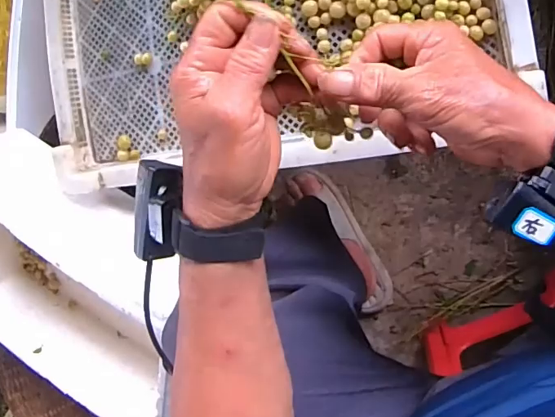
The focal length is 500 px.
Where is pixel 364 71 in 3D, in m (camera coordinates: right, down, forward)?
(0.052, -0.082, 0.292)

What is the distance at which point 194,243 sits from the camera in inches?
12.24

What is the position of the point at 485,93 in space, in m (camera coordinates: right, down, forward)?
(0.121, -0.065, 0.269)

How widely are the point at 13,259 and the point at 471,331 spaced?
810 mm

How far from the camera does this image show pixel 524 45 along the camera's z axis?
424 mm

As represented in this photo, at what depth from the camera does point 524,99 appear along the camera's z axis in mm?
266

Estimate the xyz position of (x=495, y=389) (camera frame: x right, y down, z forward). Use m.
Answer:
(0.172, 0.160, 0.375)

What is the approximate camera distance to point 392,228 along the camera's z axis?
34.11 inches

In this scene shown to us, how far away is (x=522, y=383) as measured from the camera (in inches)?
14.14

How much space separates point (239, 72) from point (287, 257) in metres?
0.391

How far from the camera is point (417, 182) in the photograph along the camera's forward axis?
0.835 metres

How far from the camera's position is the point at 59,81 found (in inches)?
23.85

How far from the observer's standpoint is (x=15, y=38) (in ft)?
2.433

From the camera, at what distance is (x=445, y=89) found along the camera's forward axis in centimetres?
27.3
